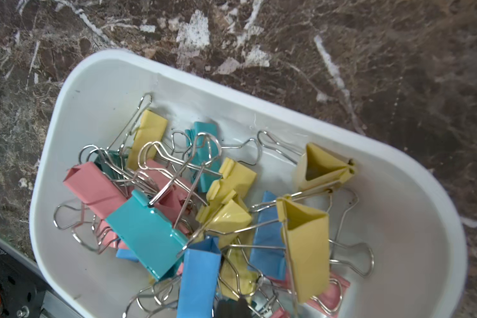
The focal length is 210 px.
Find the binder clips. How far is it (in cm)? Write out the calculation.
Pixel: (143, 233)
Edges: (120, 206), (177, 265)
Apparent size = √((177 - 120)² + (265 - 206)²) = 82 px
Actual size ≈ 4.9 cm
Distance = focal length × actual size / apparent size = 210 × 4.9 / 82 = 12.5 cm
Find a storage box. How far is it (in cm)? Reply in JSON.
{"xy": [96, 84], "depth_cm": 15.5}
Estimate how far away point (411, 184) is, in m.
0.090
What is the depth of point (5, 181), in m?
0.274
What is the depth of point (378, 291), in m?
0.121
